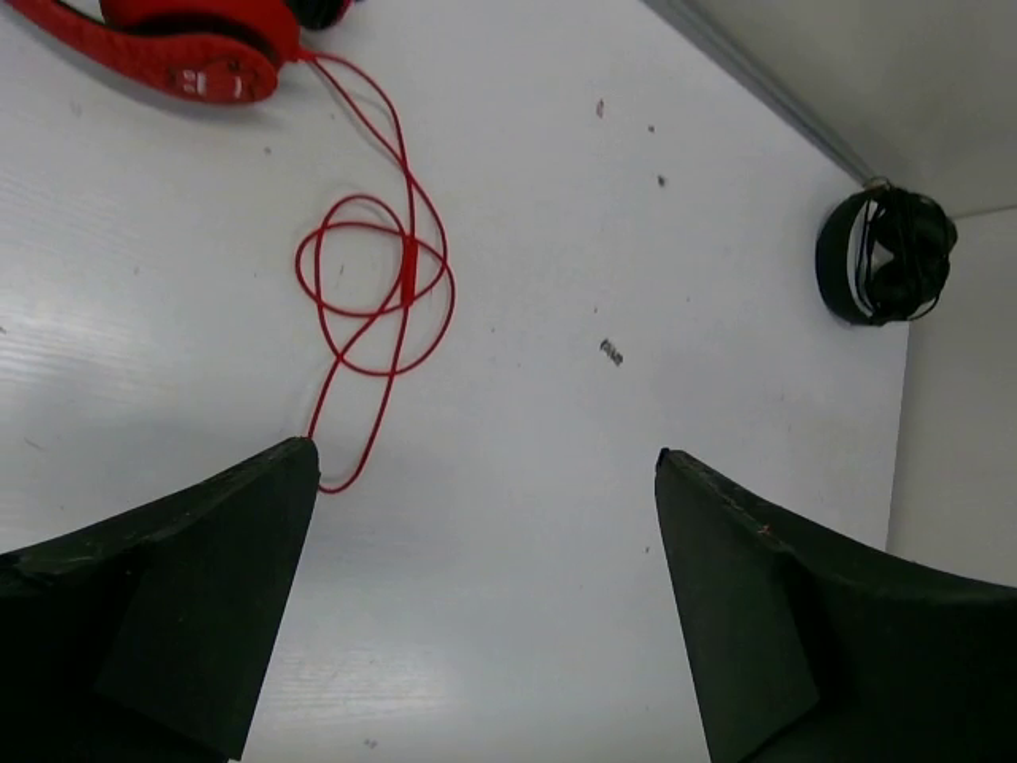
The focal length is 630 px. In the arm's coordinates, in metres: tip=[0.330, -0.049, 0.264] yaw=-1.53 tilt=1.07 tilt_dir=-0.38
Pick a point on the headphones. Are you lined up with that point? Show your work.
Headphones: pixel (175, 45)
Where the gripper would land if lowered vertically: (235, 430)
Offset right in the image ≈ -0.045 m
Offset up in the image ≈ 0.180 m
Image right, in the arm's axes = (cos(yaw), sin(yaw)) = (cos(-1.53), sin(-1.53)) = (0.041, -0.999)
Image up, in the arm's axes = (-sin(yaw), cos(yaw)) = (0.999, 0.041)
Move = offset right × image right + offset up × image up = -0.045 × (0.041, -0.999) + 0.180 × (0.999, 0.041) = (0.178, 0.052) m
Goal = tip + move = (0.330, -0.049) + (0.178, 0.052) = (0.508, 0.003) m
Distance to move = √(0.178² + 0.052²) = 0.185 m
Lined up (within 0.02 m)? 0.185 ≥ 0.02, so no
